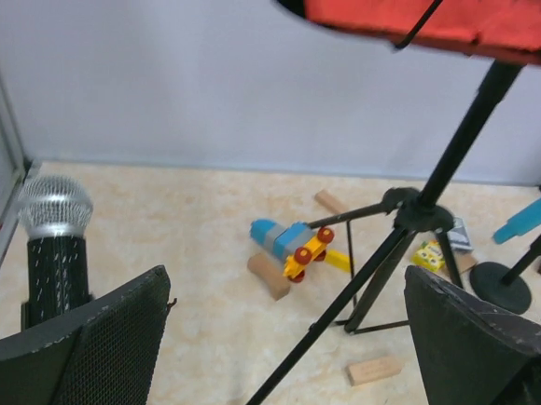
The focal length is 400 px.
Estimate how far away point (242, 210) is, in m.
0.74
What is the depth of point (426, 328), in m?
0.12
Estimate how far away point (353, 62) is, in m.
0.72
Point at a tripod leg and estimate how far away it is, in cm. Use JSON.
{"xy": [397, 236], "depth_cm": 40.9}
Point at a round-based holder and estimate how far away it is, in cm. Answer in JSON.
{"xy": [509, 297], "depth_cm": 69.2}
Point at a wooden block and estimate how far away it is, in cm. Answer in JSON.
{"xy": [381, 368], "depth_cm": 55.4}
